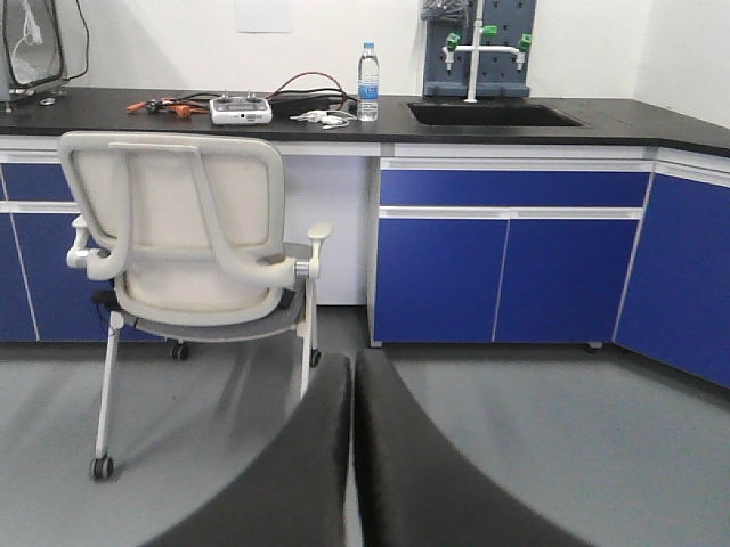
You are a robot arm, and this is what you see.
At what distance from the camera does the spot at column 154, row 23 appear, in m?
2.106 metres
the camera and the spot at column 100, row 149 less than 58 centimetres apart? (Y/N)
N
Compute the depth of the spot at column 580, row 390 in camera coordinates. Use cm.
176.4 centimetres
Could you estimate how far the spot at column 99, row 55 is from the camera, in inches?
84.7 inches
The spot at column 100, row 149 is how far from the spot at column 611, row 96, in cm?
198.7 centimetres
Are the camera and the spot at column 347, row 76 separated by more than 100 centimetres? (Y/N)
Y
